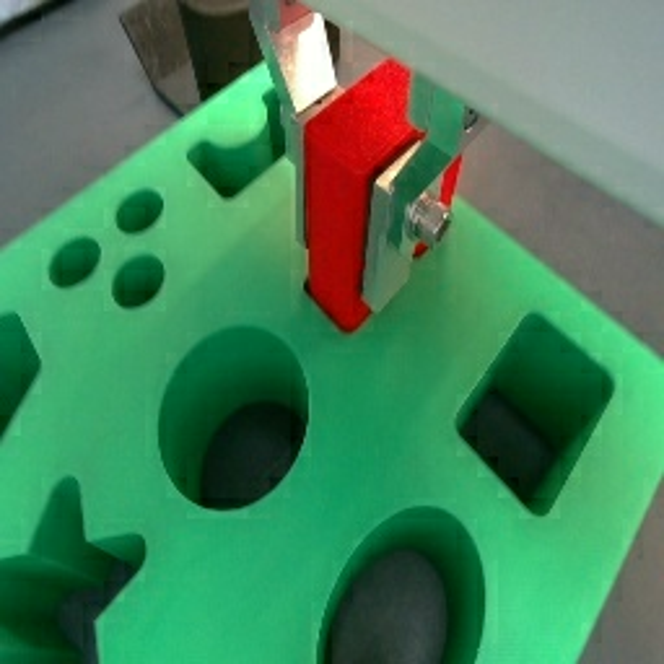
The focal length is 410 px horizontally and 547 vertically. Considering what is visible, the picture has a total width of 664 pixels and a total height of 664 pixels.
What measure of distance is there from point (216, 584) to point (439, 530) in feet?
0.241

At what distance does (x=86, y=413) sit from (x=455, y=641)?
5.58 inches

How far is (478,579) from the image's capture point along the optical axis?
0.122 m

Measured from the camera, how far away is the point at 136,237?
17.9 centimetres

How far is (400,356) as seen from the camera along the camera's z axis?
15.0 centimetres

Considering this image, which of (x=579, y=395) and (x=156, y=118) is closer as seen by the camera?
(x=579, y=395)

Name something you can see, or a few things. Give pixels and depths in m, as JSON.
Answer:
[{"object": "square", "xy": [540, 403], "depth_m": 0.178}, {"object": "green board", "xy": [156, 325], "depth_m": 0.159}]

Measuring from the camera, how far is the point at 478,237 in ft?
0.565

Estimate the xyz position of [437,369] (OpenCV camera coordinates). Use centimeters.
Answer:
(4.1, 0.9, 14.7)

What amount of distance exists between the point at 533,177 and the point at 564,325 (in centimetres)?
13.3

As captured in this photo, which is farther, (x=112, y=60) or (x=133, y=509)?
(x=112, y=60)

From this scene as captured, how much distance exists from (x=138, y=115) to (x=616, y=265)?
1.065 feet

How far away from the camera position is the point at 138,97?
0.310 m

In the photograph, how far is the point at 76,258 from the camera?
184mm

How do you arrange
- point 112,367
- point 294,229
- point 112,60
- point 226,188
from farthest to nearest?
point 112,60
point 226,188
point 294,229
point 112,367

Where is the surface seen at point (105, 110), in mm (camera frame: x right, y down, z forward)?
(-166, -128, 305)

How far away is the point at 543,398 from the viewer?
0.575 ft

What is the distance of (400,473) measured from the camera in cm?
13.2
